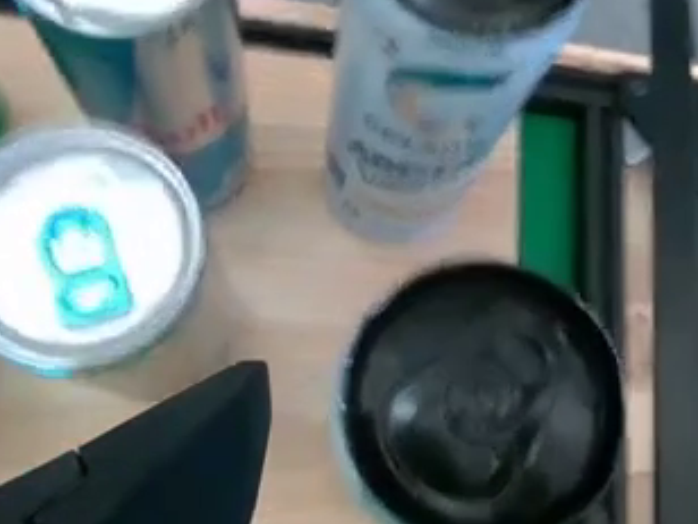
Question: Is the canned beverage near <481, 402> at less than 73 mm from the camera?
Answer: Nope.

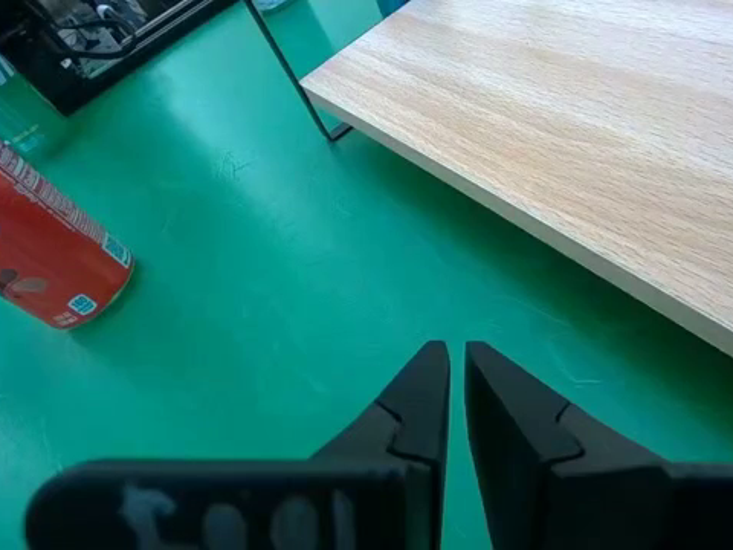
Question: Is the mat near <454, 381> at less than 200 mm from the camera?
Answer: Yep.

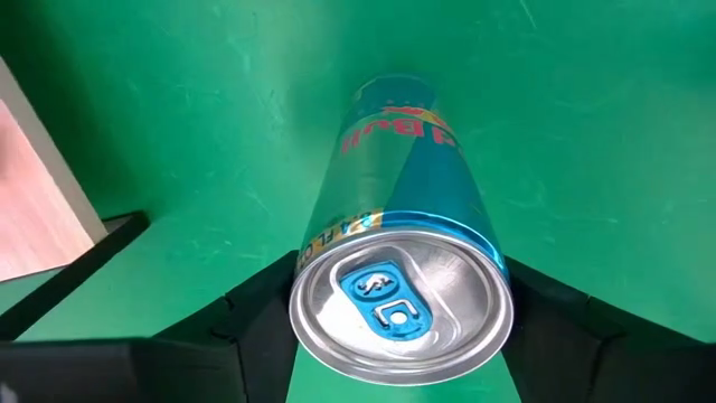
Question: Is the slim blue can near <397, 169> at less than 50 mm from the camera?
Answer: Nope.

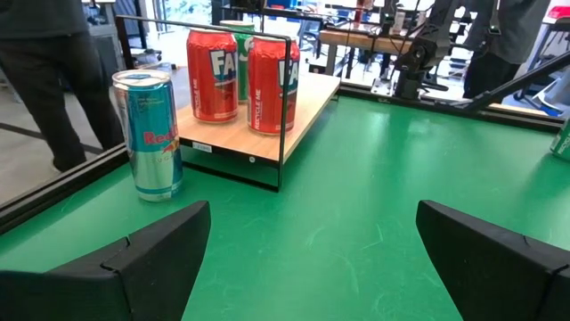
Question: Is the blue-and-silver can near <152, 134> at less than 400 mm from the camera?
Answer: Yep.

